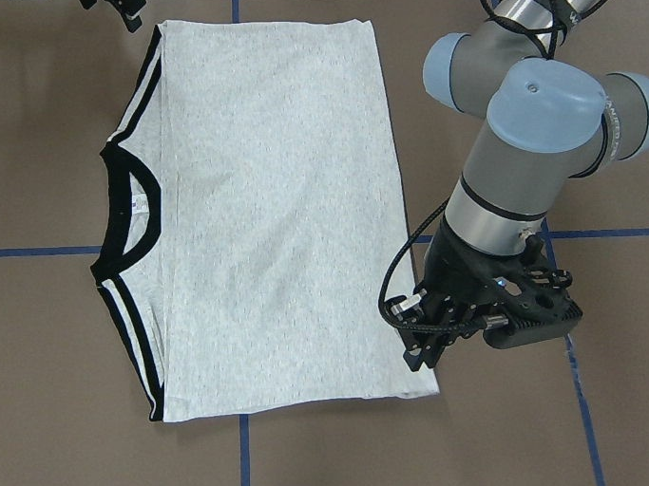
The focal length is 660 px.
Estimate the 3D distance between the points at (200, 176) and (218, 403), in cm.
28.0
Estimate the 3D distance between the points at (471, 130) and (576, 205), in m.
0.169
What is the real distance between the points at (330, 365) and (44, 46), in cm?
59.4
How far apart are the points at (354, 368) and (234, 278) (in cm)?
17.9
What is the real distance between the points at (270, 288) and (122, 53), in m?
0.407
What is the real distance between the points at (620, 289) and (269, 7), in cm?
61.9
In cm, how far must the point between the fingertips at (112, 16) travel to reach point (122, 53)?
5.9
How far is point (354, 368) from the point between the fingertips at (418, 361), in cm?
10.7
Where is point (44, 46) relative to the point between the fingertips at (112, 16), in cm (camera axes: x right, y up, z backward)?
-10.6, -3.7, -3.0
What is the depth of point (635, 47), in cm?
99.0
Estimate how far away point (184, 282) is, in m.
0.795
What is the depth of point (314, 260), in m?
0.820
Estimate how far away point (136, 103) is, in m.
0.902
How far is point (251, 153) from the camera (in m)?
0.875
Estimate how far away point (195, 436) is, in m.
0.739
